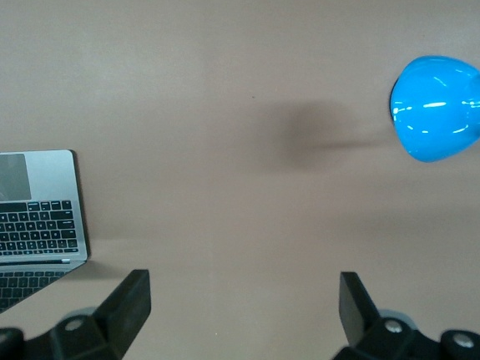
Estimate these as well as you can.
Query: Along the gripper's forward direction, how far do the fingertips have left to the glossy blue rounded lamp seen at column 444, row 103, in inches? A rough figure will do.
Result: 7 in
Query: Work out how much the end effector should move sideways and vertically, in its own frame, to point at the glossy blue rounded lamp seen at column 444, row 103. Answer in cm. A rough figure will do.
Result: right by 19 cm, up by 10 cm
